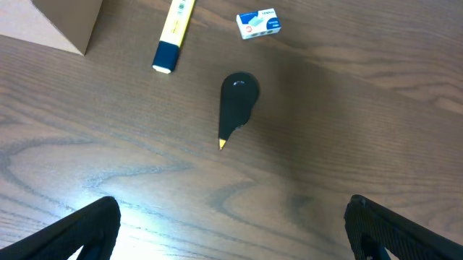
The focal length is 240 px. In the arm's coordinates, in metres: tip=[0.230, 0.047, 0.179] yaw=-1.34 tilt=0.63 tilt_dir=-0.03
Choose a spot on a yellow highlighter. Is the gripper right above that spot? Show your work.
Yellow highlighter: pixel (166, 57)
Where the gripper would land: (200, 185)
Offset right in the picture: about -0.045 m
Offset up in the picture: about 0.150 m
Picture right, in the arm's axes = (cos(yaw), sin(yaw)) = (cos(-1.34), sin(-1.34)) = (0.229, -0.973)
Picture up, in the arm's axes = (-sin(yaw), cos(yaw)) = (0.973, 0.229)
Move = offset right * picture right + offset up * picture up = -0.045 * (0.229, -0.973) + 0.150 * (0.973, 0.229) = (0.136, 0.078) m
Goal = tip + move = (0.230, 0.047) + (0.136, 0.078) = (0.366, 0.125) m
Distance to move = sqrt(0.136^2 + 0.078^2) = 0.157 m
Lined up (within 0.02 m)? 0.157 >= 0.02, so no
